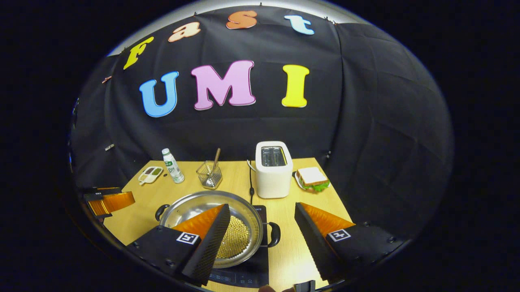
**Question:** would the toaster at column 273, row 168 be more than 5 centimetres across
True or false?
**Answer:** True.

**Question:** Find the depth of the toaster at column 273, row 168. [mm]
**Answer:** Depth: 423 millimetres.

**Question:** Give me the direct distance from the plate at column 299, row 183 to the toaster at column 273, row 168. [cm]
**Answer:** It comes to 20.7 centimetres.

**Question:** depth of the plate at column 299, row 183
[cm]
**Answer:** 54.7 centimetres or so.

